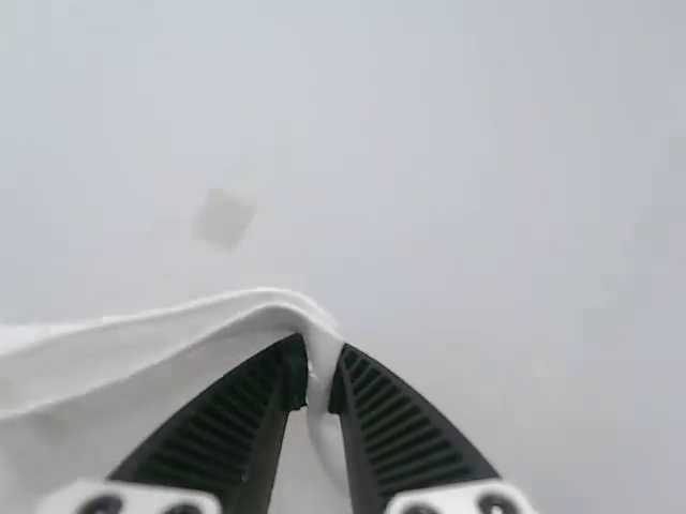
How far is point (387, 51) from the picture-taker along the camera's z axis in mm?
270

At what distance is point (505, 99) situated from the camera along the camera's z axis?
265 millimetres
